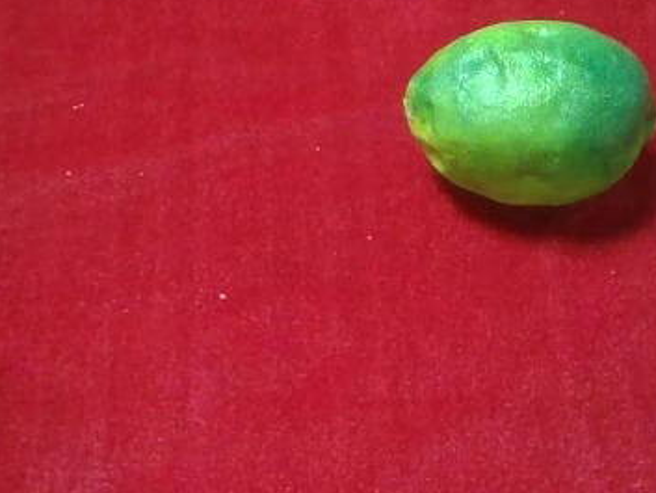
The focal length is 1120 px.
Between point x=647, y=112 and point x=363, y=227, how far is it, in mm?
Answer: about 105 mm
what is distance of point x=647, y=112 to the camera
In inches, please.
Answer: about 14.5 in
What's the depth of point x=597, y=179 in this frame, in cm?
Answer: about 36.9 cm
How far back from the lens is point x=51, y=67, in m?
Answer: about 0.450 m
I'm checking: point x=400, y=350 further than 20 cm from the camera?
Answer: yep
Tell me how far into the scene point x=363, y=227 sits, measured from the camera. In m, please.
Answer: about 0.406 m
